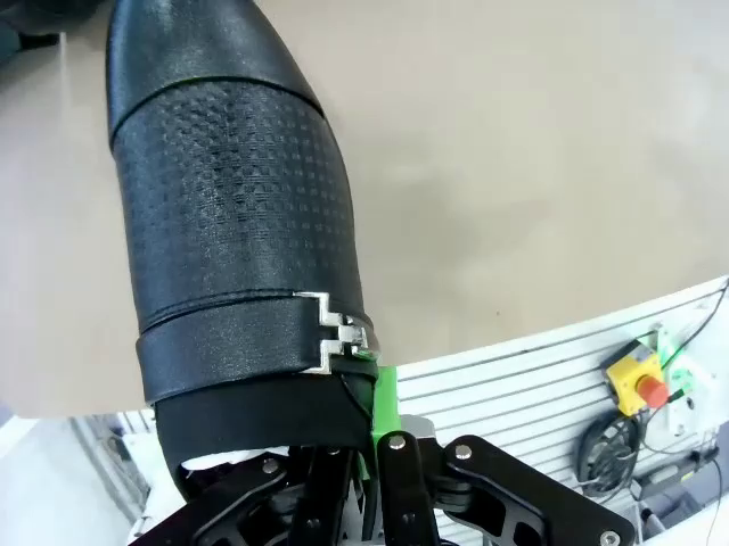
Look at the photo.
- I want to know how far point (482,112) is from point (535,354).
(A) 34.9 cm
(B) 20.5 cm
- A
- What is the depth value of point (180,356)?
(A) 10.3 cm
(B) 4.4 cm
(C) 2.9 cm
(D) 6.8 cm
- A
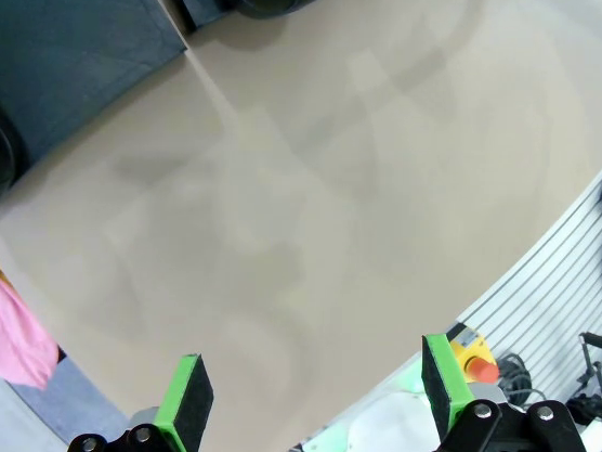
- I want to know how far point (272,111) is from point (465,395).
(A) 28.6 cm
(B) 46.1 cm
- A
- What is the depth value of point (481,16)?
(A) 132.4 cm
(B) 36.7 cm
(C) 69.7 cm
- B
